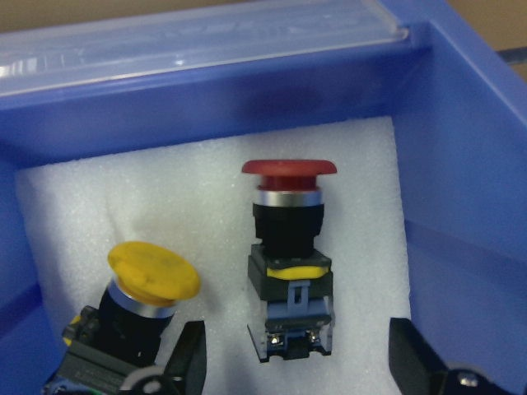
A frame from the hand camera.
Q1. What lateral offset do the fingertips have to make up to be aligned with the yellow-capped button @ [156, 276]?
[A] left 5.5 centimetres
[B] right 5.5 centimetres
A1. [A]

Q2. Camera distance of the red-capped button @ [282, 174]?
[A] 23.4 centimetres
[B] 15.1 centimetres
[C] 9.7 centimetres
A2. [B]

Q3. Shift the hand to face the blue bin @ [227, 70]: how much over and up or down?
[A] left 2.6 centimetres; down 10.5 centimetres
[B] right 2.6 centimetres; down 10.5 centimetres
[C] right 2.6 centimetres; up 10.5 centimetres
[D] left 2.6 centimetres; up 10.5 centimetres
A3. [D]

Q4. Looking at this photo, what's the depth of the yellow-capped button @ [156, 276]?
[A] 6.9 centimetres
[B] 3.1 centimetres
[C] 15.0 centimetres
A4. [C]

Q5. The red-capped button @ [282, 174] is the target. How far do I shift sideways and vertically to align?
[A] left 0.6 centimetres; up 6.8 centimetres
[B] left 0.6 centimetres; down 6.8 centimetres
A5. [A]

